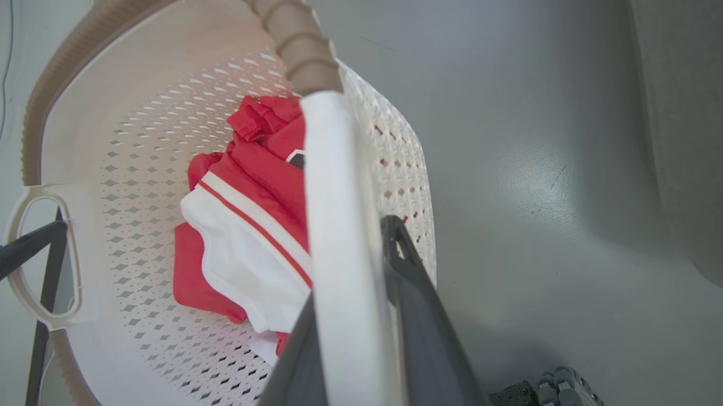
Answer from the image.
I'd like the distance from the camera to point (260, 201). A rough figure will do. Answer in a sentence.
I'd say 17cm.
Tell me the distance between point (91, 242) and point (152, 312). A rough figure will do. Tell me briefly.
7cm or so.
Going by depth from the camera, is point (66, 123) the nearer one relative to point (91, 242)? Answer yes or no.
Yes.
